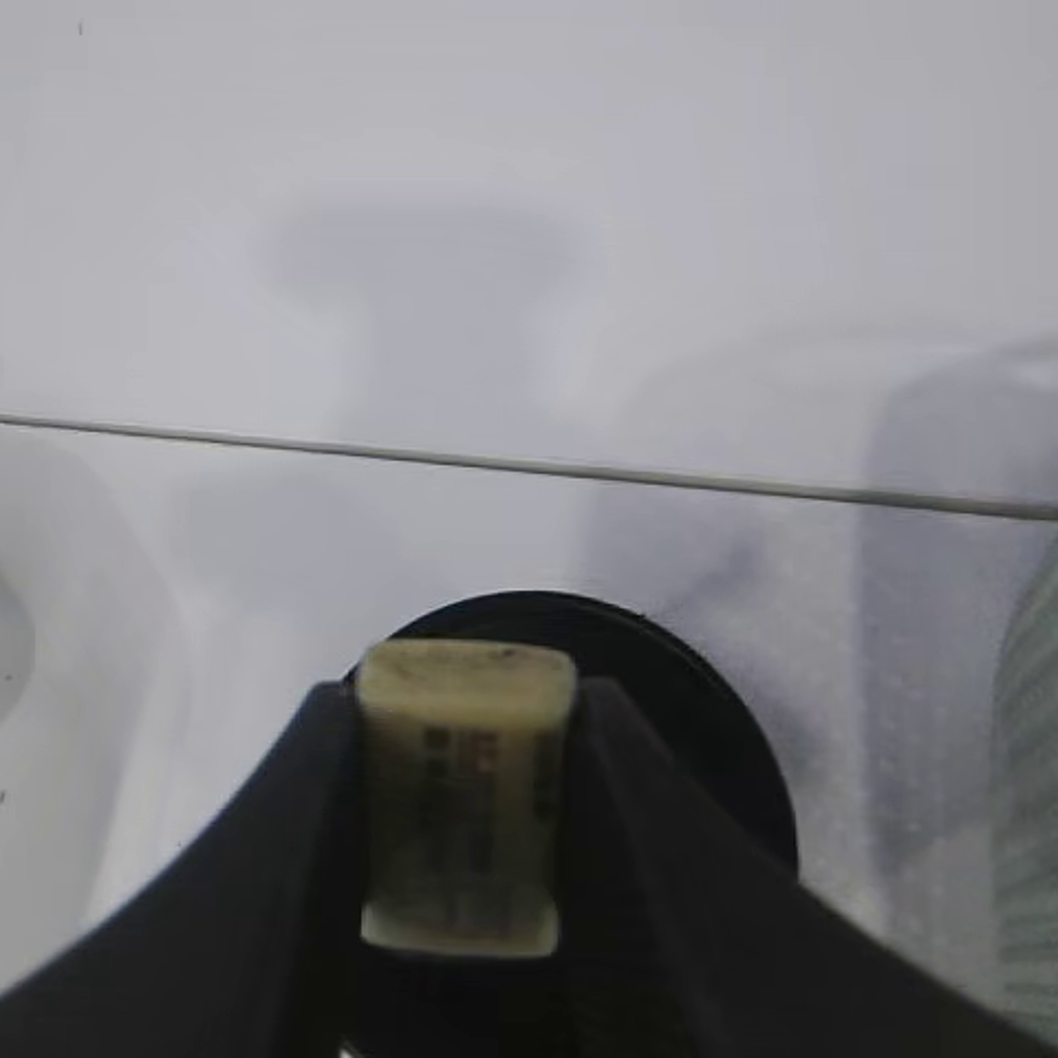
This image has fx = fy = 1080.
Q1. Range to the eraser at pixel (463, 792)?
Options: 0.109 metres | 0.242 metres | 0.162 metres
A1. 0.109 metres

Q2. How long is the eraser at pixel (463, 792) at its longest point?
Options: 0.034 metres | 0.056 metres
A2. 0.034 metres

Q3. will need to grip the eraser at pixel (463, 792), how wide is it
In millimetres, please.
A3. 19 millimetres

